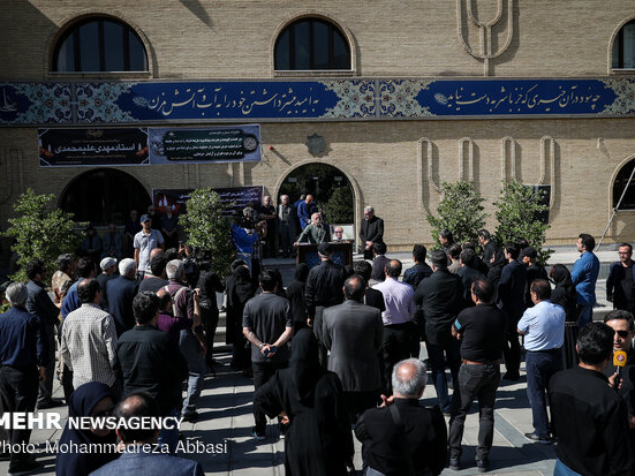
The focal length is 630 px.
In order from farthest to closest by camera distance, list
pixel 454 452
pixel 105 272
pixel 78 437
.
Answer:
pixel 105 272
pixel 454 452
pixel 78 437

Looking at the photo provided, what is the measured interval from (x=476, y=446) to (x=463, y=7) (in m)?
15.6

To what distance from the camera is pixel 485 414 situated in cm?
595

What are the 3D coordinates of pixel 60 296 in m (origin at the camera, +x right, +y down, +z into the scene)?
(-3.36, 0.77, 8.24)

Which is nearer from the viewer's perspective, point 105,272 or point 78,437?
point 78,437

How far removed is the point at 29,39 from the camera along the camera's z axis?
1772cm

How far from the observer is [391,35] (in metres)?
18.7

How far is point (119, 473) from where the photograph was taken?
311cm

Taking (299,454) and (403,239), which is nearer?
(299,454)

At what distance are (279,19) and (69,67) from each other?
20.4 feet

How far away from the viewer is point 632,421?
3.96 meters

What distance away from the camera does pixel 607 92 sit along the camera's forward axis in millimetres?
19611

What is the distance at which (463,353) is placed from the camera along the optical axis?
6030 millimetres

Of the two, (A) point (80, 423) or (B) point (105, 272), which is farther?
(B) point (105, 272)

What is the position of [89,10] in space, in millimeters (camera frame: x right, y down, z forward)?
(-6453, -6422, 17828)

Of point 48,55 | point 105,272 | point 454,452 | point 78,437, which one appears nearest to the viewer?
point 78,437

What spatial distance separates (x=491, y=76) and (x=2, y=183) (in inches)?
578

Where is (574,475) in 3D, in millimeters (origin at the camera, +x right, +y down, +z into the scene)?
(1656, 1529, 4023)

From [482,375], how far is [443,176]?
13.8 metres

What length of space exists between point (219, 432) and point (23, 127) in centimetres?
1394

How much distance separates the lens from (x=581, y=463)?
13.0 feet

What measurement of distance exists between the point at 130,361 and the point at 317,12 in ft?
50.3

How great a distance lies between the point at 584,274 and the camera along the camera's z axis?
29.5 ft
